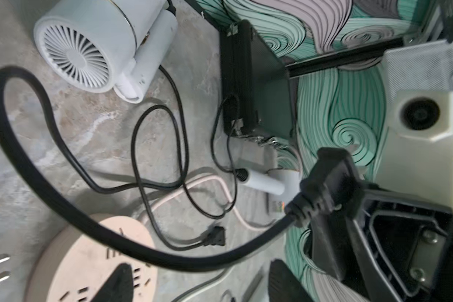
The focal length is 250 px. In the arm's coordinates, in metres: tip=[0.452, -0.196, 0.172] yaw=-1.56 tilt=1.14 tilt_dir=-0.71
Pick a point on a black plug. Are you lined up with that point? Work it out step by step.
Black plug: pixel (213, 238)
Spot straight below the gripper: (200, 268)
Gap right in the image ≈ 0.258 m
Gap up in the image ≈ -0.022 m, ignoring height (the point only appears above the landing spot because of the viewpoint)
Image right, in the arm's axes = (cos(yaw), sin(yaw)) = (cos(-1.56), sin(-1.56)) = (0.011, -1.000)
Image up, in the arm's axes = (-sin(yaw), cos(yaw)) = (1.000, 0.011)
Move = gap right * image right + gap up * image up = 0.258 * (0.011, -1.000) + (-0.022) * (1.000, 0.011) = (-0.019, -0.258) m
Goal = tip + move = (0.452, -0.196) + (-0.019, -0.258) = (0.433, -0.454) m
Distance to move = sqrt((-0.019)^2 + (-0.258)^2) = 0.259 m
Lined up (within 0.02 m)? 0.259 >= 0.02, so no
